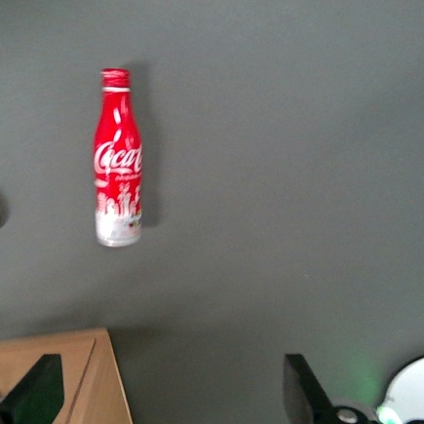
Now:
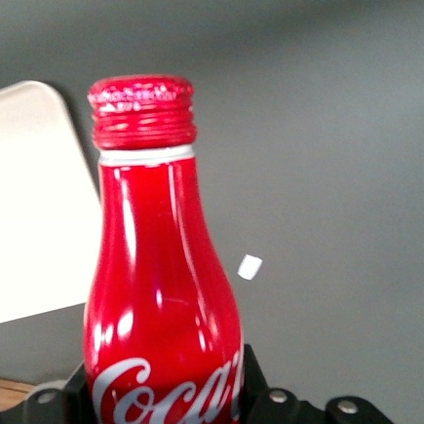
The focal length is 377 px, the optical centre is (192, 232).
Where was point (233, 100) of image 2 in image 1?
out of view
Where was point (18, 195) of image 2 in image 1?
out of view
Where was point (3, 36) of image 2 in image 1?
out of view
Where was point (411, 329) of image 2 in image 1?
[284, 170]
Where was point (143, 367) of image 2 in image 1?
moved
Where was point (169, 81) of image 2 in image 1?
moved
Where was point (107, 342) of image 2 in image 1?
moved
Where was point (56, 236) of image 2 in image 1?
out of view
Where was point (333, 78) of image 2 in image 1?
out of view
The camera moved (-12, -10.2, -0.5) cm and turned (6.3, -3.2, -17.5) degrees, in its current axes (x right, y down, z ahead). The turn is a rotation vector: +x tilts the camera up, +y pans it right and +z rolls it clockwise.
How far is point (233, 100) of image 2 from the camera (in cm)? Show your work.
Same point in image 1: out of view, so can't triangulate
Depth by eye ≈ 40.4 cm
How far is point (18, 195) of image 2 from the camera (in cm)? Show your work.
Same point in image 1: out of view, so can't triangulate
Depth by eye ≈ 45.6 cm
